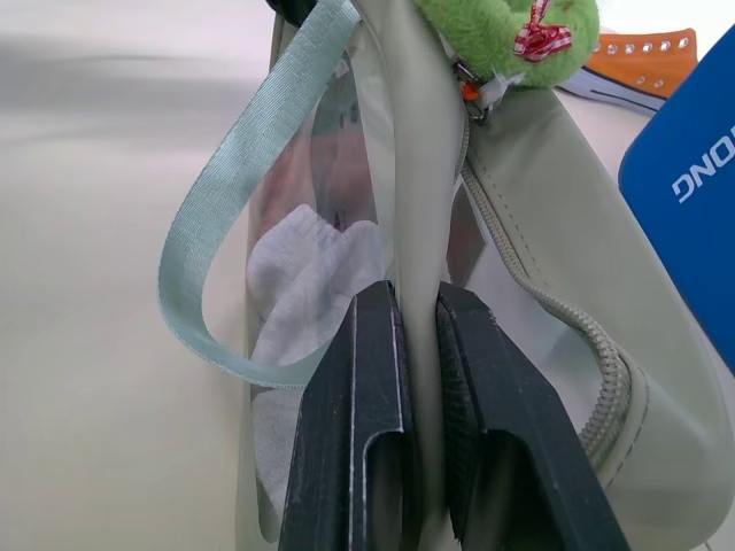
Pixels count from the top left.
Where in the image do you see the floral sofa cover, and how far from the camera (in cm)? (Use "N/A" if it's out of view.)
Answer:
N/A
Where in the image can you see the zipper? (Use "N/A" if it's out of view.)
Answer:
<551, 310>
